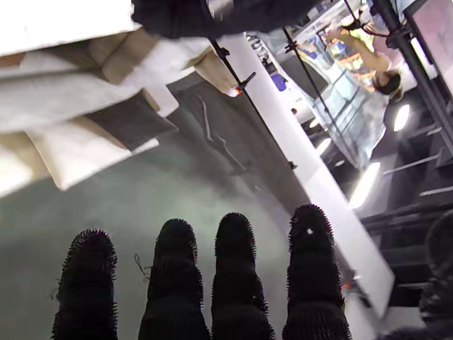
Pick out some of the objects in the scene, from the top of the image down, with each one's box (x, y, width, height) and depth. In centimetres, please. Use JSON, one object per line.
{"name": "dark gray pillow", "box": [85, 92, 93, 59], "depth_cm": 84.6}
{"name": "ceiling light", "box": [394, 104, 16, 28], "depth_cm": 445.7}
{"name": "white pillow", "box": [26, 117, 132, 74], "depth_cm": 69.6}

